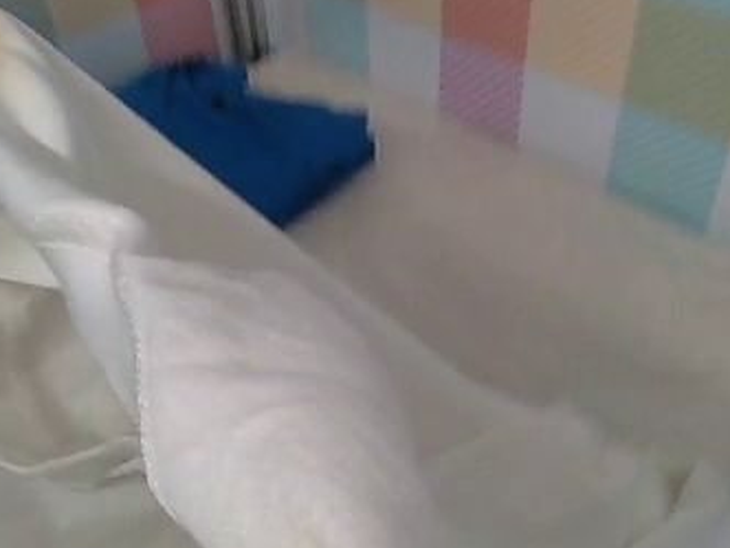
Question: Find the distance between the spot at pixel 209,122 and the camera.
A) 463 millimeters
B) 736 millimeters
C) 1860 millimeters
D) 1170 millimeters
Answer: B)

Question: Tell me if the spot at pixel 25,137 is farther away than the spot at pixel 12,25.
A) No
B) Yes
Answer: A)

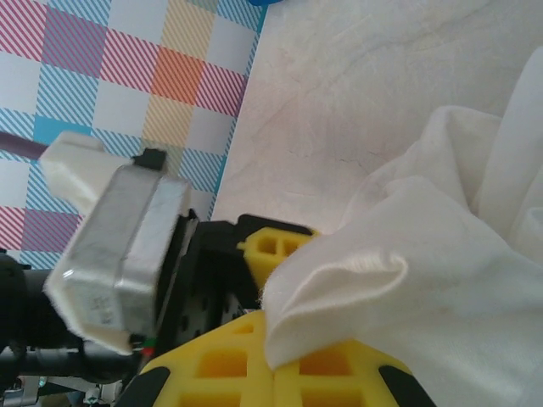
Question: Find the distance between the spot at pixel 119,251 and the camera.
A) 93 millimeters
B) 133 millimeters
Answer: A)

Question: Tell me if the spot at pixel 253,69 is farther away than the spot at pixel 130,283.
A) Yes
B) No
Answer: A)

